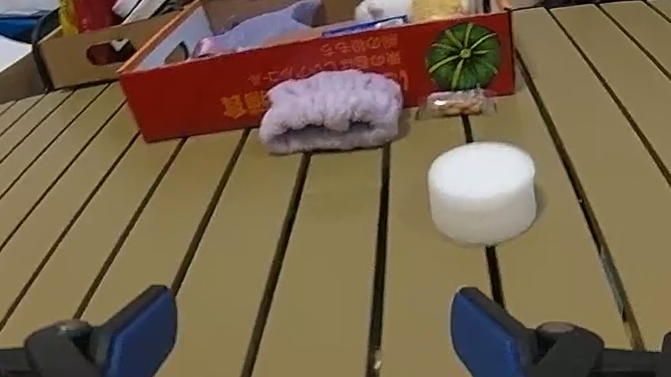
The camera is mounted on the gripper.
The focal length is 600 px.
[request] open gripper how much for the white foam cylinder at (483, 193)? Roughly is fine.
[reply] Roughly 6cm.
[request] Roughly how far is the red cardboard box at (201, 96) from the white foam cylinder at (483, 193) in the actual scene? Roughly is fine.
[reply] I'd say 27cm.
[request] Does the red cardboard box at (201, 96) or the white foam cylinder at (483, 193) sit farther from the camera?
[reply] It would be the red cardboard box.
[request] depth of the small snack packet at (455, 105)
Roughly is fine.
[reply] I'd estimate 44cm.
